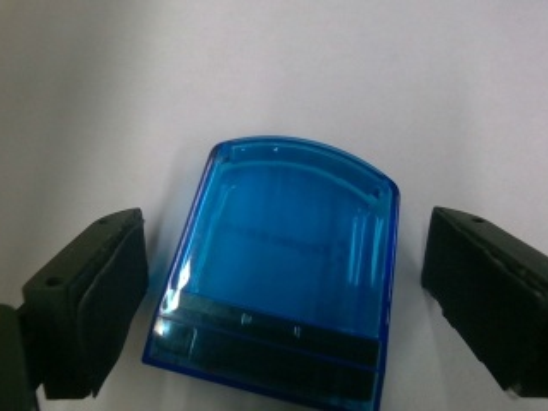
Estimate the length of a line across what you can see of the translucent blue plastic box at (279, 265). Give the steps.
Physical size ≈ 5.4 cm
Endpoints: (181, 240), (390, 294)
Size in pixels = √((390 - 181)² + (294 - 240)²) = 216 px
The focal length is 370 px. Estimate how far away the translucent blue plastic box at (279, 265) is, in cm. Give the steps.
Distance from the camera = focal length · physical size / size in pixels = 370 · 5.4 / 216 = 9.3 cm
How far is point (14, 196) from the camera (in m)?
0.111
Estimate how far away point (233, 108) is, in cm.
11.8
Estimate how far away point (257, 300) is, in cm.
9.0
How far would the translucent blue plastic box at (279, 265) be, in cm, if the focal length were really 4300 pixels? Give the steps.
Distance from the camera = focal length · physical size / size in pixels = 4300 · 5.4 / 216 = 107.5 cm
